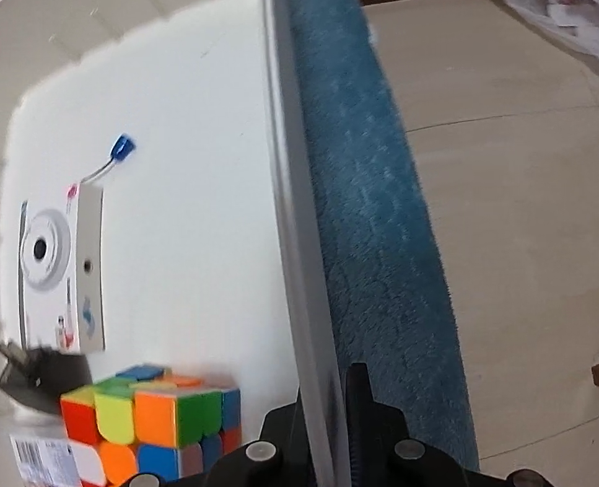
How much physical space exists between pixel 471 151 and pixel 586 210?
33.0 centimetres

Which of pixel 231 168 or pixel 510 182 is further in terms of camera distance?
pixel 510 182

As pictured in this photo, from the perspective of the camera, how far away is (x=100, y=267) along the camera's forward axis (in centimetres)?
19.1

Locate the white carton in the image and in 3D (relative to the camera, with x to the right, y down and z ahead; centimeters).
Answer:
(62, 267), at (-12.5, 1.0, 17.3)

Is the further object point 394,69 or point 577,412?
point 394,69

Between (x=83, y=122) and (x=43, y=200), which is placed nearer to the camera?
(x=43, y=200)

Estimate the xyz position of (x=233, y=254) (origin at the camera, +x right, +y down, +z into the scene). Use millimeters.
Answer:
(-30, 5, 173)

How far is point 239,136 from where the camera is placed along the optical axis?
182 mm

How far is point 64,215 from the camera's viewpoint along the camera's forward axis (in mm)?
178

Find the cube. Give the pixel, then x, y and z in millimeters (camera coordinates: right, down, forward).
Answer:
(152,428), at (-51, 61, 112)

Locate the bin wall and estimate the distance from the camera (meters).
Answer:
(292, 272), 0.088 meters

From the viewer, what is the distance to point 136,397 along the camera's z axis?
0.115 m

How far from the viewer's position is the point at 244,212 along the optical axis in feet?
0.576

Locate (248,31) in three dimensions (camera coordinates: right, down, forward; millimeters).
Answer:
(-31, -121, 192)

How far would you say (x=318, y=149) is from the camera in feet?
0.562

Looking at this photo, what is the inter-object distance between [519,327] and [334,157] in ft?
2.516

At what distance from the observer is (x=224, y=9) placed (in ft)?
0.653

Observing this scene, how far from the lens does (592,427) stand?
0.645 m

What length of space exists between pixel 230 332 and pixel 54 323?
0.101 metres

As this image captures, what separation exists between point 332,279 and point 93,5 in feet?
0.732
